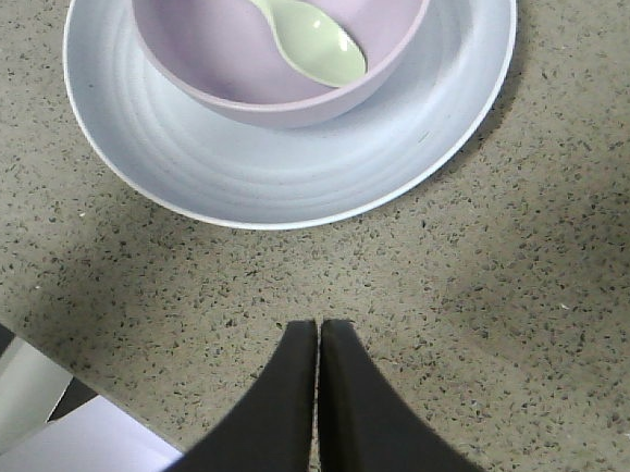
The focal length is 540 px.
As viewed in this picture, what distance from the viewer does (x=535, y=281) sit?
0.235 m

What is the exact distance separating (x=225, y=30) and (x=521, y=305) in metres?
0.196

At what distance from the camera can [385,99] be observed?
259 millimetres

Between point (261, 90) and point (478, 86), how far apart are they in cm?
10.6

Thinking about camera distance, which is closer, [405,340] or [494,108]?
[405,340]

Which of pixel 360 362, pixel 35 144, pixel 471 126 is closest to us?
pixel 360 362

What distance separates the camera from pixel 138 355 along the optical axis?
25.2 cm

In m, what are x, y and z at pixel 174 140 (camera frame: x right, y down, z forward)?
(-0.069, -0.047, 0.267)

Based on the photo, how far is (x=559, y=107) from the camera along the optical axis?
25.8 centimetres

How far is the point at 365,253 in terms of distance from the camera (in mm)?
248

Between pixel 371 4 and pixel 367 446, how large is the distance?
0.252 meters

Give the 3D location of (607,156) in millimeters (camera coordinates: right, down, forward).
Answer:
(135, -37, 248)

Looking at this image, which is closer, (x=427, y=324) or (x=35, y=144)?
(x=427, y=324)

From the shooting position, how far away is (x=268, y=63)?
0.279 metres

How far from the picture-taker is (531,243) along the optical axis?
240 mm

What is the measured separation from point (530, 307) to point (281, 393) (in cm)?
17.6

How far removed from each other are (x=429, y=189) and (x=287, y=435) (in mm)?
193

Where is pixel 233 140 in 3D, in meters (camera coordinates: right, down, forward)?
(-0.040, -0.047, 0.265)

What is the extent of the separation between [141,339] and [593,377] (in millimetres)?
196

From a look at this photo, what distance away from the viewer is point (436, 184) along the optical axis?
0.252 metres

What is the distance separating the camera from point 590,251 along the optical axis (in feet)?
0.773

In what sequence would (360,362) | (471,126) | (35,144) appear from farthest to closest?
(35,144), (471,126), (360,362)

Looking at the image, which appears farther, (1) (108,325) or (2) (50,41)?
(2) (50,41)
